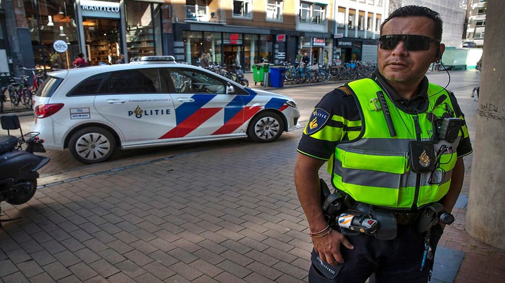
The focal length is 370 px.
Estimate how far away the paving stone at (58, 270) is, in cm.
319.5
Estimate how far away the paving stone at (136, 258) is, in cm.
338.1
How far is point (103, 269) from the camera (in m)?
3.221
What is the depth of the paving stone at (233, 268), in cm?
320.3
